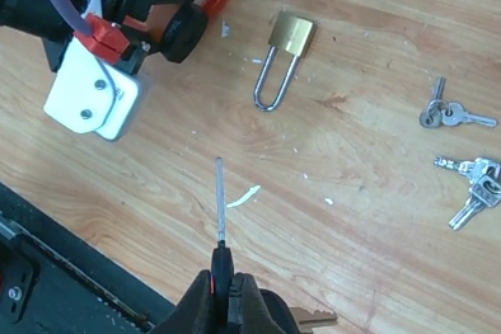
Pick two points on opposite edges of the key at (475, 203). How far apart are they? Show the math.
Real span ~ 4.0 cm
Edges: (451, 228), (498, 181)
Apparent span = sqrt((498 - 451)**2 + (228 - 181)**2) = 66 px
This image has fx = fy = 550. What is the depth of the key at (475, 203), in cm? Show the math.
Distance from the camera = focal length * real span / apparent span = 550 * 4.0 / 66 = 33.3 cm
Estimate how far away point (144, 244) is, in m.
0.484
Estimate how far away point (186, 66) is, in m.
0.462
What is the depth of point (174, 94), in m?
0.468
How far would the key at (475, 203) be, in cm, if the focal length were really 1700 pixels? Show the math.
Distance from the camera = focal length * real span / apparent span = 1700 * 4.0 / 66 = 103.0 cm
